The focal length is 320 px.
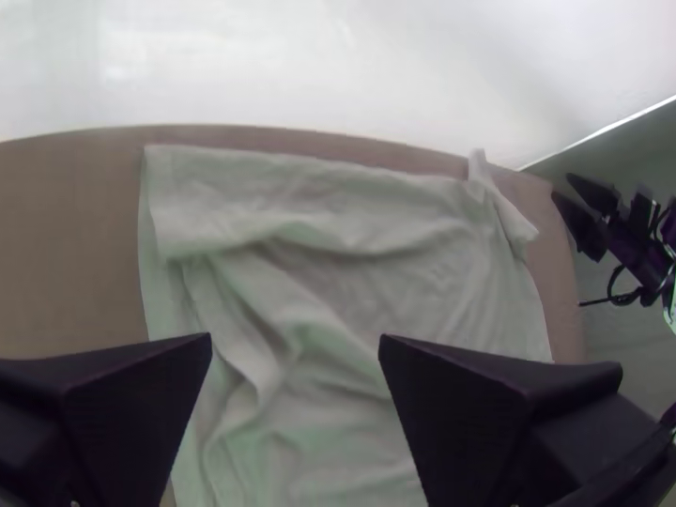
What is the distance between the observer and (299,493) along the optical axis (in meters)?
0.210

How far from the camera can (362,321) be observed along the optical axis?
0.918 feet

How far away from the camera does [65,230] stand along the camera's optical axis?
0.164 meters

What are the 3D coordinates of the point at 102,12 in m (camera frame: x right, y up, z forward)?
(-0.234, 0.262, 0.200)

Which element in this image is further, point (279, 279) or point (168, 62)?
point (168, 62)

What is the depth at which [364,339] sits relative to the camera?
0.909ft

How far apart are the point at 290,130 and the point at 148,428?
27.6cm

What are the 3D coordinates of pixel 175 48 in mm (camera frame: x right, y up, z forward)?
(-183, 247, 291)

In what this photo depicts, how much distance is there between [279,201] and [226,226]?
0.168 feet

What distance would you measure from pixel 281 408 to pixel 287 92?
1.282 feet

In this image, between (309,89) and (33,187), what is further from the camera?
(309,89)

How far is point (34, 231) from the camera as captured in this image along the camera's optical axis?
5.88 inches

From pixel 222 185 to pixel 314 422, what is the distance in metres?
0.203

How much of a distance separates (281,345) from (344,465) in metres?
0.125

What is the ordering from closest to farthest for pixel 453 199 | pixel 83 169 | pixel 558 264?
pixel 83 169 → pixel 453 199 → pixel 558 264

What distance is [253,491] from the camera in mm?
192

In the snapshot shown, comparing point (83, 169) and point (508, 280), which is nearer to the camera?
point (83, 169)

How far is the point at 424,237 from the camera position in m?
0.351

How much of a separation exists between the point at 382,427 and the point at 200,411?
0.165 m

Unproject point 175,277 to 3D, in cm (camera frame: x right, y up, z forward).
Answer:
(-11.2, -1.6, 20.3)

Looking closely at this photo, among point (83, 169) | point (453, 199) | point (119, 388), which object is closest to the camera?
point (119, 388)

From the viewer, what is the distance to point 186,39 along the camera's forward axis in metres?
0.288

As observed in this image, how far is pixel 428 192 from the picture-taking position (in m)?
0.375
